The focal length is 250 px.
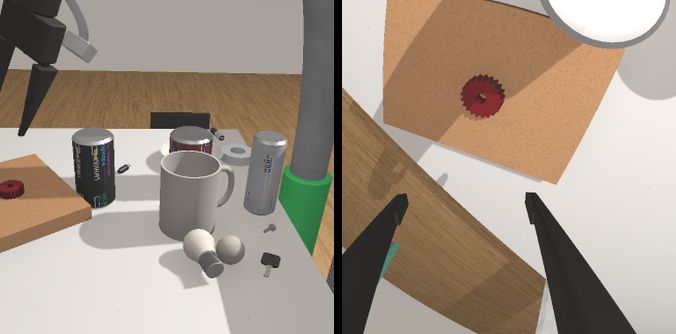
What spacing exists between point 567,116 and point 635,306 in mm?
543

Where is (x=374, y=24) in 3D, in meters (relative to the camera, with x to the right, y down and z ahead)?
(-0.152, -0.167, 0.229)

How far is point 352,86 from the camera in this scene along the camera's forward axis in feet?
0.94

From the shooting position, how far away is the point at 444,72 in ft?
0.75

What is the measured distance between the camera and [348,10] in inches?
8.56

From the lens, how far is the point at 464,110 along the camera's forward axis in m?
0.25

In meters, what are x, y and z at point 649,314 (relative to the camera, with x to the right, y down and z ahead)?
(0.390, 0.392, 0.524)

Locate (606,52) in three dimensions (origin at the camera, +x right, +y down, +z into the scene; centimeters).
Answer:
(8.5, -9.7, 18.7)

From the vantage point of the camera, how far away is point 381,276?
2254 millimetres

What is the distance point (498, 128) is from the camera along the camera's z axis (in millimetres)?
257

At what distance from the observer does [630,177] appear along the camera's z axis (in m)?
0.29

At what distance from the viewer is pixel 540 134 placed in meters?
0.25

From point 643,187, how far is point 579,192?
8.6 cm

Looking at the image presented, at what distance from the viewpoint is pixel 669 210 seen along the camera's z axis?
30.5 centimetres
